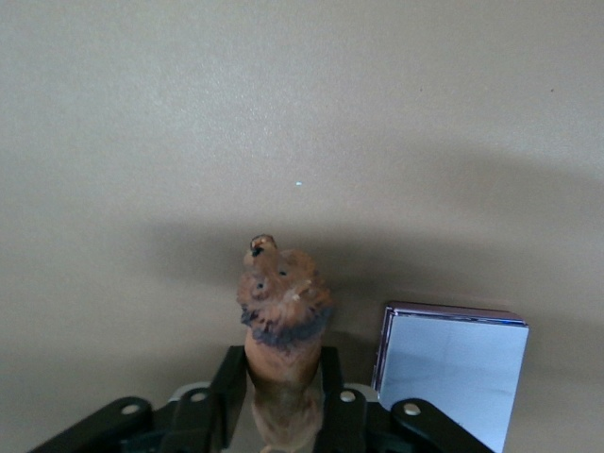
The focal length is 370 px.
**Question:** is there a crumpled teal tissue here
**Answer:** No.

